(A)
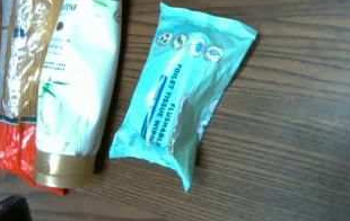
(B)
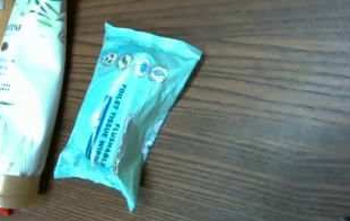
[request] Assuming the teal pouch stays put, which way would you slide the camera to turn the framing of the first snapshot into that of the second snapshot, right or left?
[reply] Right.
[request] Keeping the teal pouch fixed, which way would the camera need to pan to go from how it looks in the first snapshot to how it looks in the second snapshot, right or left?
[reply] Right.
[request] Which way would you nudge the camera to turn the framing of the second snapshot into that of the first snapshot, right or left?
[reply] Left.
